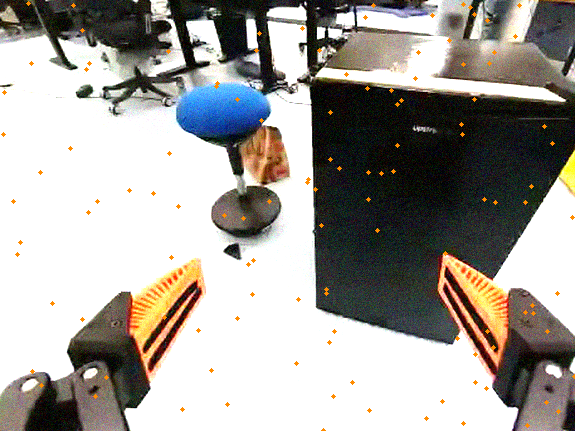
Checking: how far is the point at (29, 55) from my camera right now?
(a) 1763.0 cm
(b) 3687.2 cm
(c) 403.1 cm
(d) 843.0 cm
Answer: (c)
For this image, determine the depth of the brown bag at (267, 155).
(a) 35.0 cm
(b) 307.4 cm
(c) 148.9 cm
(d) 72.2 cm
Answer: (c)
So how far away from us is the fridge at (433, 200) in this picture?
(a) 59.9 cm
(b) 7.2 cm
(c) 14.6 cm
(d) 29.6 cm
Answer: (a)
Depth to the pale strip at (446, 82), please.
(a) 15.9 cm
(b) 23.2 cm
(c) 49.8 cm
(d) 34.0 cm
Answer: (c)
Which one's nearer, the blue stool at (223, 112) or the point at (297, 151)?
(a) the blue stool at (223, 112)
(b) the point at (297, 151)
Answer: (a)
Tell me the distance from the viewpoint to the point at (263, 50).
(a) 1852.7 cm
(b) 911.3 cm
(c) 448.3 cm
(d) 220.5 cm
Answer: (d)
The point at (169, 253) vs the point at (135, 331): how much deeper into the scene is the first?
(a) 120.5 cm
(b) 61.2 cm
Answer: (a)
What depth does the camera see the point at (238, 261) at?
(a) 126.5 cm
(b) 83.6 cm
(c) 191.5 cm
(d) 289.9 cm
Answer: (a)
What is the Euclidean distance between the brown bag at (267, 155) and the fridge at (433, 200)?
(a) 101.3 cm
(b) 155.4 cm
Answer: (a)
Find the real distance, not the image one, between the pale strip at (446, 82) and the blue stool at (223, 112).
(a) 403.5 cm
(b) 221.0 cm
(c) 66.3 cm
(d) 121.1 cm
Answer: (c)
